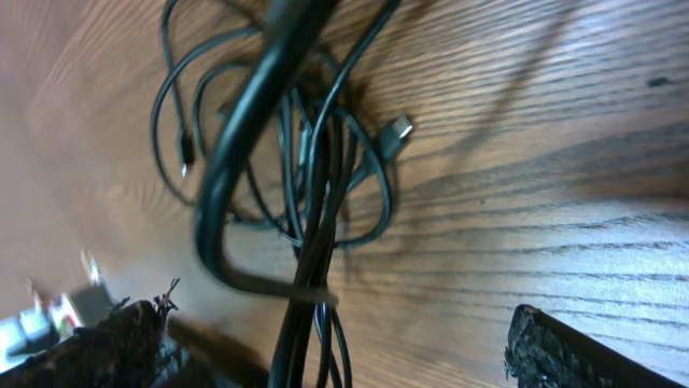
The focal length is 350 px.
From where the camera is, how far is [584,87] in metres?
0.104

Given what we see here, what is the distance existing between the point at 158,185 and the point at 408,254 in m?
0.285

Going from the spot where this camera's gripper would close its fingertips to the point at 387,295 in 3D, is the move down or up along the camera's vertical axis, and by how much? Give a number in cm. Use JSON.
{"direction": "down", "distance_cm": 2.3}

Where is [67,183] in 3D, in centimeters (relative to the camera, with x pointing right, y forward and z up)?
(-52.3, 65.9, 1.6)

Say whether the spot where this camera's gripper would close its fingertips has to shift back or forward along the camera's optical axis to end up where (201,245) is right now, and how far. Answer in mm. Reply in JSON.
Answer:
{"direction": "back", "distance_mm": 40}

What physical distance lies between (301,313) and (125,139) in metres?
0.344

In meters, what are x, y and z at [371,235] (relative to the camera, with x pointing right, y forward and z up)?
(0.015, 0.179, -0.022)

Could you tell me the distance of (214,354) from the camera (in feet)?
1.268

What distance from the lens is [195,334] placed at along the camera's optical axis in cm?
44.2

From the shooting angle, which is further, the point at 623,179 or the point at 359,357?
the point at 359,357

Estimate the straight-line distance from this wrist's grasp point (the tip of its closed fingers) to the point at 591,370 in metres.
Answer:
0.056

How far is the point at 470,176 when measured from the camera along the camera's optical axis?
138mm

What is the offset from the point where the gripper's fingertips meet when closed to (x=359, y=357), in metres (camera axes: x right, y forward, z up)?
(0.012, 0.140, -0.076)

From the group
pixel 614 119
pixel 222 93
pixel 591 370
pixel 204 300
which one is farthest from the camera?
pixel 204 300

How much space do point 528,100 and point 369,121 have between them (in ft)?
0.215

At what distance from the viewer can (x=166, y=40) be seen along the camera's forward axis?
243 millimetres

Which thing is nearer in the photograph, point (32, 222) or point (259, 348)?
point (259, 348)

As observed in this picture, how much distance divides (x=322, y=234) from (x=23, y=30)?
0.586m

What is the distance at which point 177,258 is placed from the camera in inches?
15.71

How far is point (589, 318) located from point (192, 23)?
0.840ft

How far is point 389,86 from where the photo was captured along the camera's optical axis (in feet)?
0.480

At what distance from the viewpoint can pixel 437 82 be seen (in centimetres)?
13.3

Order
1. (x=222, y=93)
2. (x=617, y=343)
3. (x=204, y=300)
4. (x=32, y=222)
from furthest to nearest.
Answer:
(x=32, y=222), (x=204, y=300), (x=222, y=93), (x=617, y=343)

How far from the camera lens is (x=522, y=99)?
0.116m

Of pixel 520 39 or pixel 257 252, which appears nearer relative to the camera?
pixel 520 39

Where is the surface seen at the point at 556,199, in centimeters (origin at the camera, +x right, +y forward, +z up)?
(7.4, 12.1, -0.3)

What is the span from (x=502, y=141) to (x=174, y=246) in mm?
366
